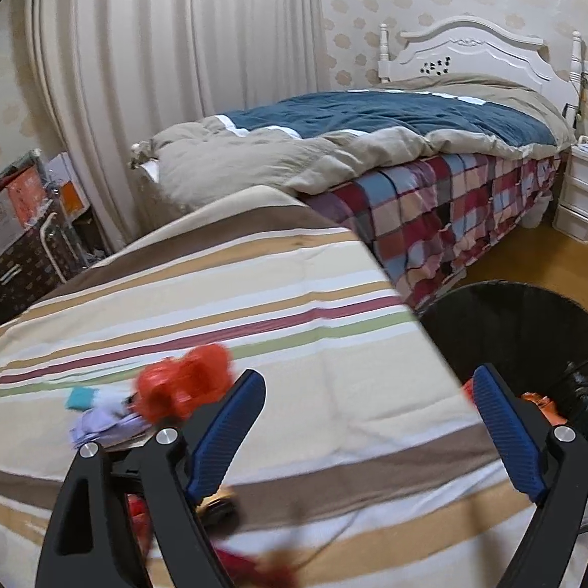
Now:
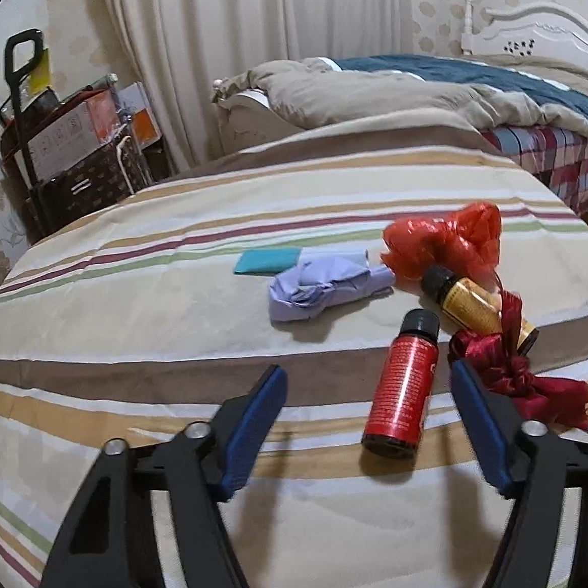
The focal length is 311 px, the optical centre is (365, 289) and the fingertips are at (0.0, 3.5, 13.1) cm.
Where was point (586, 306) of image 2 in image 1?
[336, 453]
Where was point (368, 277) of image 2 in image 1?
[118, 427]
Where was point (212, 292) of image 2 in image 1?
[54, 424]
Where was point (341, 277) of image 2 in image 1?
[99, 429]
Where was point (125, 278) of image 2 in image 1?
[16, 401]
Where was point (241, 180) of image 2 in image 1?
[89, 300]
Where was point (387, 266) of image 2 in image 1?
[137, 415]
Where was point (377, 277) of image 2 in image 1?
[128, 426]
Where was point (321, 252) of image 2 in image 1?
[105, 395]
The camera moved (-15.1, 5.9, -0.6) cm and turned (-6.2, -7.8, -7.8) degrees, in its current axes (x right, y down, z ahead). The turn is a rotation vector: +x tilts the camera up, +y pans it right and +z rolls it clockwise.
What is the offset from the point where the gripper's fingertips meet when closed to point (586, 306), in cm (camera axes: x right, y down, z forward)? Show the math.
In image 1: (336, 453)
Lens distortion: too large to triangulate
Estimated depth ≈ 16.7 cm
Right of the camera ≈ 14.5 cm
Down from the camera ≈ 1.1 cm
Offset = (right, down, depth) - fingertips = (14.5, 1.1, 16.7) - (0.0, 3.5, 13.1) = (14.5, -2.4, 3.6) cm
Would closing now pinch that exact spot? no
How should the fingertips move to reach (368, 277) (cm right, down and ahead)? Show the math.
In image 1: (118, 427)
Lens distortion: too large to triangulate
Estimated depth ≈ 17.4 cm
Right of the camera = (x - centre x) · depth / focal length = (368 - 365) · 17.4 / 311 = 0.2 cm
Down from the camera = (y - centre y) · depth / focal length = (277 - 289) · 17.4 / 311 = -0.7 cm
Offset = (right, down, depth) - fingertips = (0.2, -0.7, 17.4) - (0.0, 3.5, 13.1) = (0.2, -4.2, 4.3) cm
Would closing now pinch that exact spot? no
